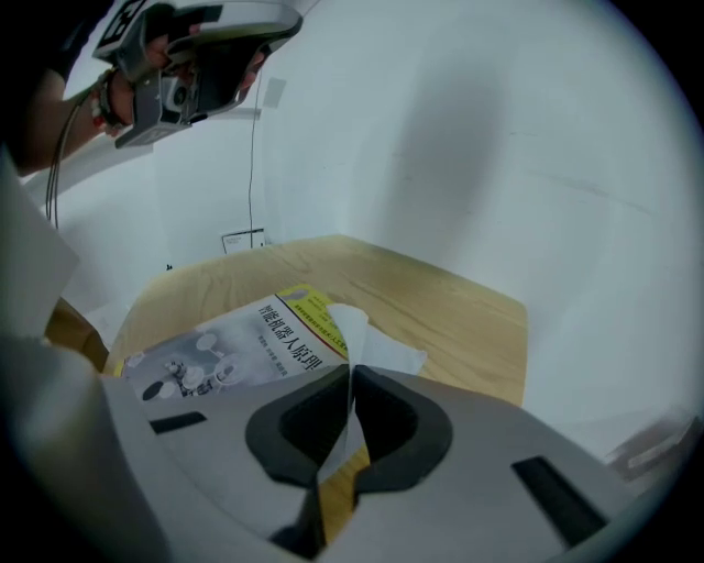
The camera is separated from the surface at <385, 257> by 16.5 in.
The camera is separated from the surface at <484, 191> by 10.1 in.
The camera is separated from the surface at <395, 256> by 17.0 in.
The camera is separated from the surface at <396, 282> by 12.1 in.
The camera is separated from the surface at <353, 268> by 13.8 in.
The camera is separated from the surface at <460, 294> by 10.9 in.
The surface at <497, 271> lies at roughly 11.1 in from the camera.
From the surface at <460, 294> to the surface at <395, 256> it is 7.8 in.
